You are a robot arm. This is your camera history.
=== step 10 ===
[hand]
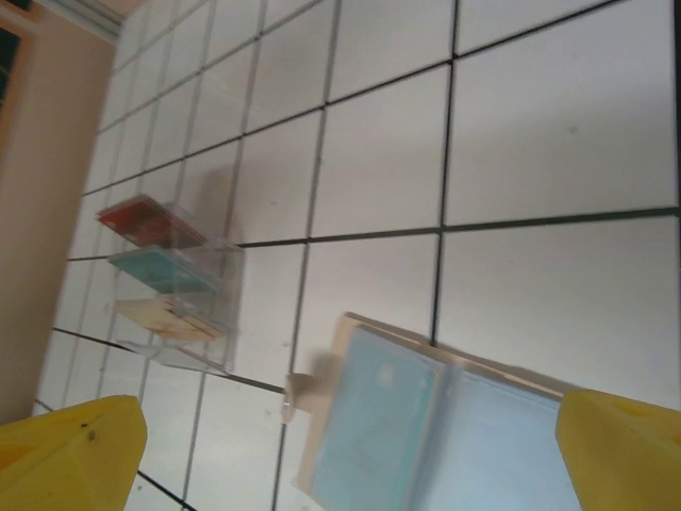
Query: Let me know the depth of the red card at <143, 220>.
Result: Its depth is about 31.0 cm.
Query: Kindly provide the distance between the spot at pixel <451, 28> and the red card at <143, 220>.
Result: Around 24.5 cm, point to point.
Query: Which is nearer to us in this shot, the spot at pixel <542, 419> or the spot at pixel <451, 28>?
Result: The spot at pixel <542, 419> is closer to the camera.
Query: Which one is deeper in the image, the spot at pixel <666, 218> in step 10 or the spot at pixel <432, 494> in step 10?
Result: Looks like the spot at pixel <432, 494> in step 10.
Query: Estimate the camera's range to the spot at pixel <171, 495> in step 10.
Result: Estimated at 32.8 cm.
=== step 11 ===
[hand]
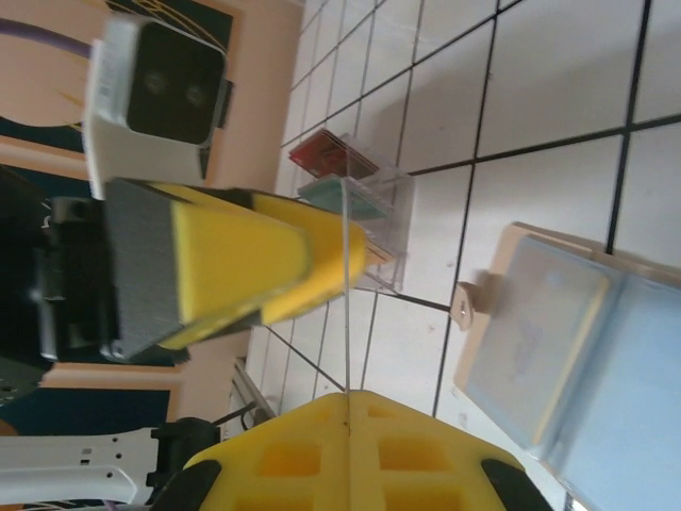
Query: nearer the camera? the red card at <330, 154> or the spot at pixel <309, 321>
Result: The red card at <330, 154>, I think.
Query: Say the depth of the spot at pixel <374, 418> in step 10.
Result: The spot at pixel <374, 418> in step 10 sits about 21.3 cm away.
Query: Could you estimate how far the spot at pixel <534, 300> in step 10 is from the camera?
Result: Depth: 18.2 cm.
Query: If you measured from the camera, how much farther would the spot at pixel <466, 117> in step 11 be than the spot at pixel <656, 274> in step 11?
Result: 12.4 cm, approximately.
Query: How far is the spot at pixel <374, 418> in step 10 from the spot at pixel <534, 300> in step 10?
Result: Roughly 9.7 cm.
